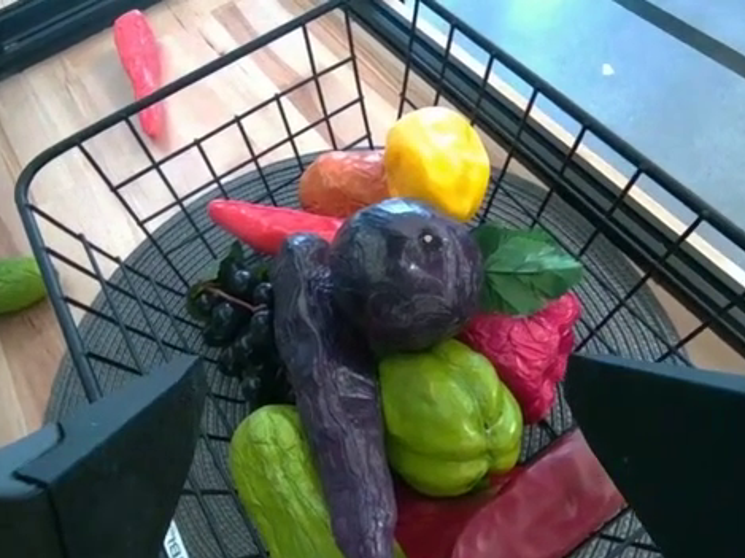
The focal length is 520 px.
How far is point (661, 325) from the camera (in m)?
0.293
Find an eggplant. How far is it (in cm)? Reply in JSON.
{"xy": [331, 396], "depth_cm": 20.9}
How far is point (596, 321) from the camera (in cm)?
29.8
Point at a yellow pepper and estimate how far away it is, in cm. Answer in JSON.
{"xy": [439, 156], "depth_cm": 25.1}
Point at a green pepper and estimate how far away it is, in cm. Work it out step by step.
Location: (451, 417)
Endpoints: (430, 350), (471, 490)
Size in the image = sqrt((471 - 430)**2 + (490 - 350)**2) = 146 px
Actual size ~ 5.8 cm
Depth = focal length * actual size / size in the image = 520 * 5.8 / 146 = 20.7 cm
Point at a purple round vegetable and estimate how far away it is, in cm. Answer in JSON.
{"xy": [402, 272], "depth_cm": 20.5}
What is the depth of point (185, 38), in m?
0.470
